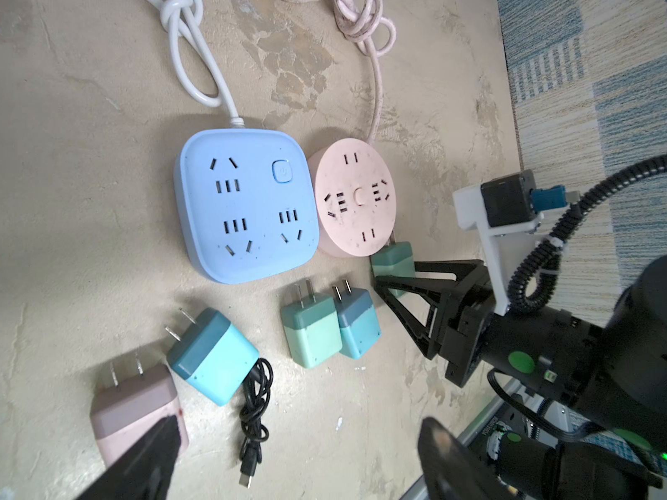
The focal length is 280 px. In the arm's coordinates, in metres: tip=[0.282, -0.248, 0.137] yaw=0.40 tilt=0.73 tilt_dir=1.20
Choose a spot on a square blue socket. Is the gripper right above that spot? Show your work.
Square blue socket: at (241, 171)
Going straight down, the gripper lands at: (213, 333)
Gap right in the image: about 0.018 m
Gap up in the image: about 0.099 m
Image right, in the arm's axes = (cos(yaw), sin(yaw)) = (cos(0.40), sin(0.40)) = (0.921, 0.389)
Image up, in the arm's axes = (-sin(yaw), cos(yaw)) = (-0.389, 0.921)
Move = gap right * image right + gap up * image up = 0.018 * (0.921, 0.389) + 0.099 * (-0.389, 0.921) = (-0.022, 0.098) m
Target = tip + move = (0.282, -0.248) + (-0.022, 0.098) = (0.260, -0.150) m
Length of the move = sqrt((-0.022)^2 + 0.098^2) = 0.100 m
Lined up (within 0.02 m)? 0.100 >= 0.02, so no
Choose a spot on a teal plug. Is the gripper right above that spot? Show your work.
Teal plug: at (311, 325)
Going straight down, the gripper lands at: (213, 333)
Gap right in the image: about 0.075 m
Gap up in the image: about -0.006 m (as if seen from straight overhead; perspective puts the point's pixel above the landing spot)
Image right, in the arm's axes = (cos(yaw), sin(yaw)) = (cos(0.40), sin(0.40)) = (0.921, 0.389)
Image up, in the arm's axes = (-sin(yaw), cos(yaw)) = (-0.389, 0.921)
Move = gap right * image right + gap up * image up = 0.075 * (0.921, 0.389) + (-0.006) * (-0.389, 0.921) = (0.071, 0.024) m
Target = tip + move = (0.282, -0.248) + (0.071, 0.024) = (0.353, -0.224) m
Length of the move = sqrt(0.071^2 + 0.024^2) = 0.075 m
Lined up (within 0.02 m)? 0.075 >= 0.02, so no
